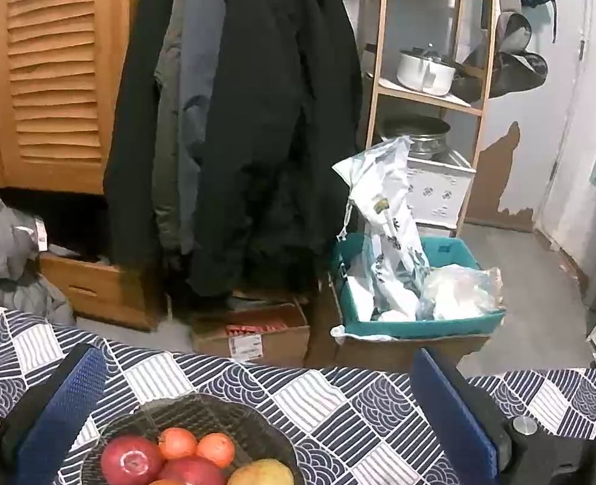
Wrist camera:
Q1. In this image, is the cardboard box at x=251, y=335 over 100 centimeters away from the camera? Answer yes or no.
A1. no

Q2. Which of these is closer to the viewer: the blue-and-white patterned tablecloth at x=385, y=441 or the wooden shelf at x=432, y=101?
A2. blue-and-white patterned tablecloth

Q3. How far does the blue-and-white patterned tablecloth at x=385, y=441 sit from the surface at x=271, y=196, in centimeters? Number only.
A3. 49.6

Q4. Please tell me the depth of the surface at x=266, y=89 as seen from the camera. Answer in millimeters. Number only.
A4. 562

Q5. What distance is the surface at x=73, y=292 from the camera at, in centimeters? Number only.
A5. 87.8

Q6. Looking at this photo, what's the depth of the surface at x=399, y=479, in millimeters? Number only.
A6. 378

